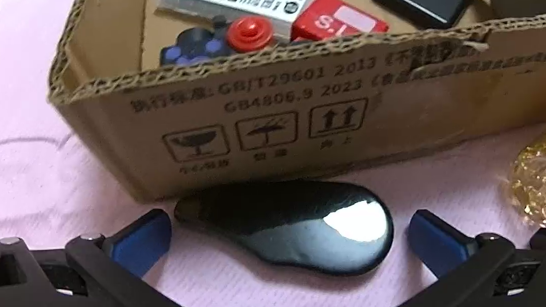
Query: longest dimension the glossy black oval mouse
Result: 0.087 m.
Query: Estimate the distance from the camera to the cardboard box.
Result: About 0.122 m from the camera.
